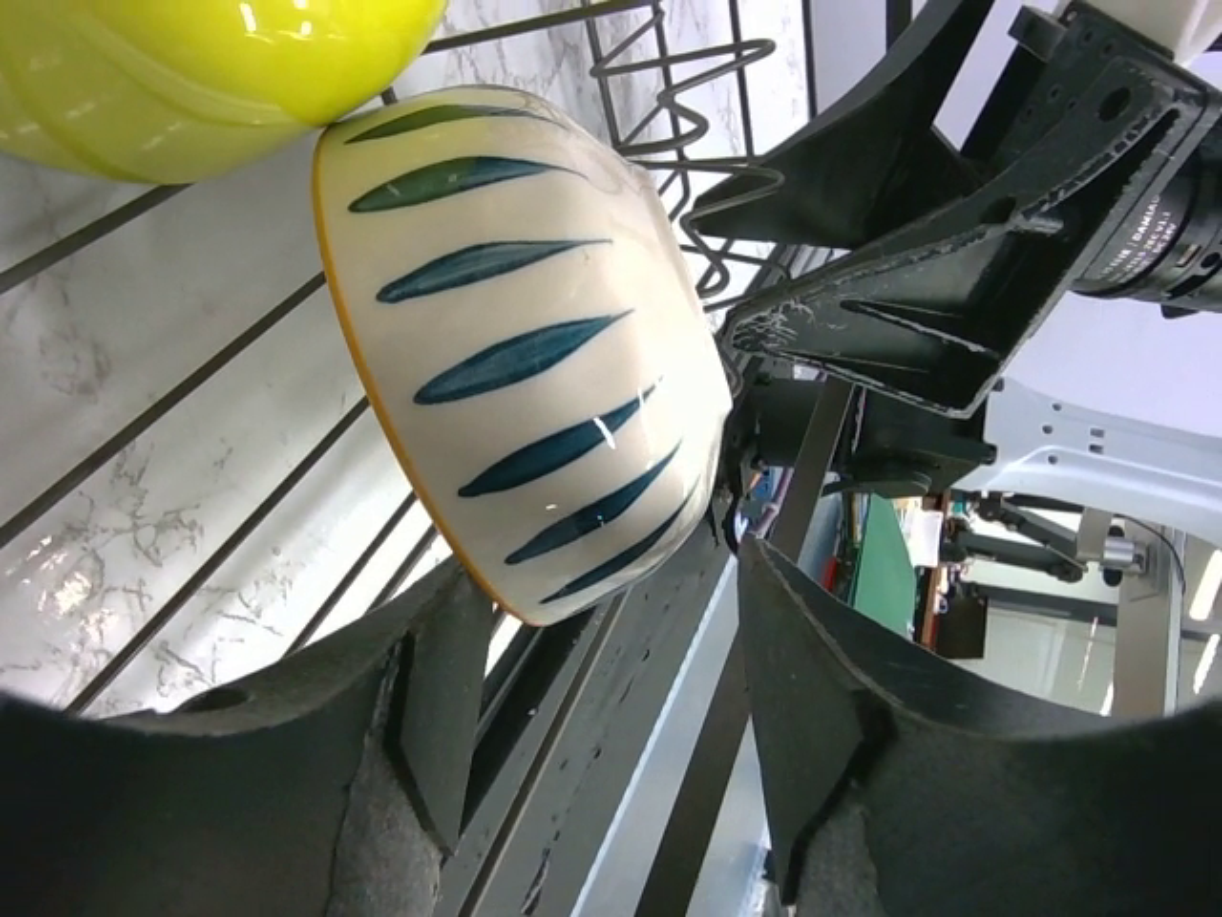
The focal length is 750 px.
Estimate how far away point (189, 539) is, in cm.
16.7
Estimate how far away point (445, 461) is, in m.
0.105
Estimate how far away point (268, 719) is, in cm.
6.4
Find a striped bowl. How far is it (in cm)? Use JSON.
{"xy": [531, 348], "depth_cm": 10.4}
